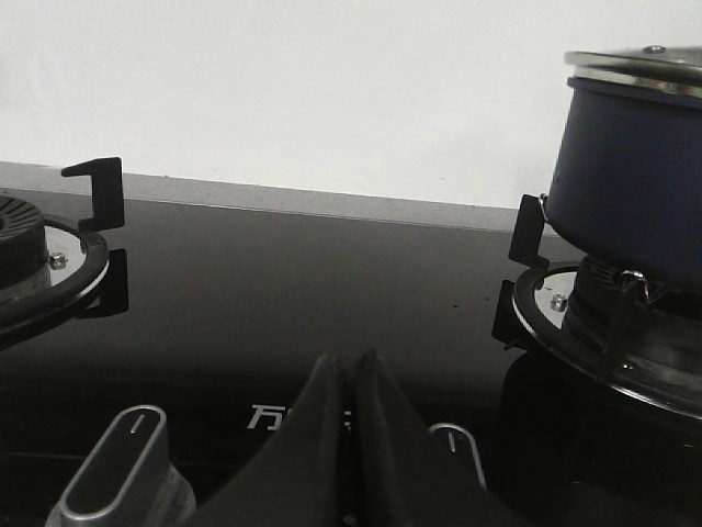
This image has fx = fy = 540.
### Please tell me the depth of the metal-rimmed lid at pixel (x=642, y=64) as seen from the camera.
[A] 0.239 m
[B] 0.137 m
[A] 0.239 m

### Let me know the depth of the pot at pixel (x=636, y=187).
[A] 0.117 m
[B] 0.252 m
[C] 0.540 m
[B] 0.252 m

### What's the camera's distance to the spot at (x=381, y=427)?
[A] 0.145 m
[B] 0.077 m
[B] 0.077 m

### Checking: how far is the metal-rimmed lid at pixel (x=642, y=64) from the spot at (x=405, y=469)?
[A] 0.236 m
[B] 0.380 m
[A] 0.236 m

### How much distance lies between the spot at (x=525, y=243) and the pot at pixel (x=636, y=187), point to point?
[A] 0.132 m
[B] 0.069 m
[A] 0.132 m

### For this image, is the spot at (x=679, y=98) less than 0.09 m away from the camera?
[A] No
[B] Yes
[A] No

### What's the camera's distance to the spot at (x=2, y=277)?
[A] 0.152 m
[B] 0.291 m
[B] 0.291 m

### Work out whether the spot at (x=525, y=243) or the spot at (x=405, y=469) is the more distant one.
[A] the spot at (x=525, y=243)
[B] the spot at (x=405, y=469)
[A] the spot at (x=525, y=243)

